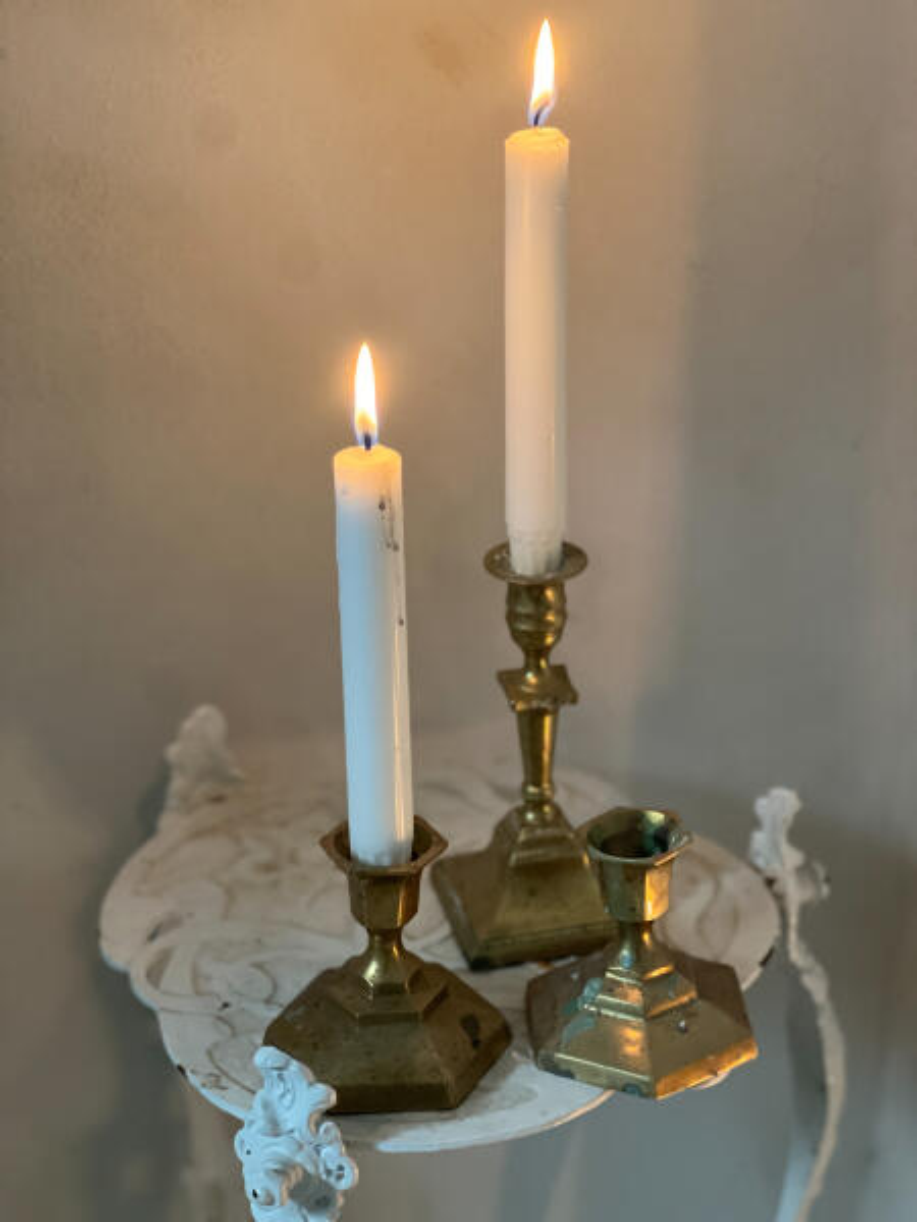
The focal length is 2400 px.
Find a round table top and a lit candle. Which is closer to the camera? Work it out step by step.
Round table top: at (296, 921), depth: about 88.6 cm
Lit candle: at (534, 328), depth: about 79.6 cm
Comparison: 79.6 < 88.6
Closer: lit candle
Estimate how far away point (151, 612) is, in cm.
96.1
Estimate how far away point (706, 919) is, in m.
0.887
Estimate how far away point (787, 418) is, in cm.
98.0
